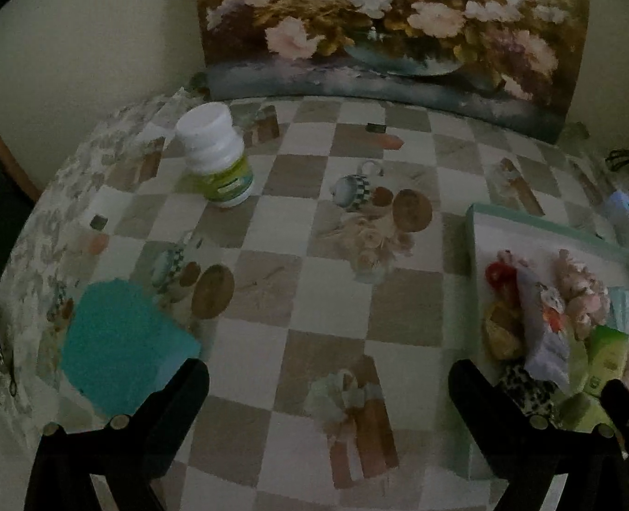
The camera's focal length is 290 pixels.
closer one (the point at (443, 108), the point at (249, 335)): The point at (249, 335)
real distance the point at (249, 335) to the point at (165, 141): 13 in
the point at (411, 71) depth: 13 in
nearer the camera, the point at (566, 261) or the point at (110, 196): The point at (566, 261)
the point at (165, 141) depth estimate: 15 in
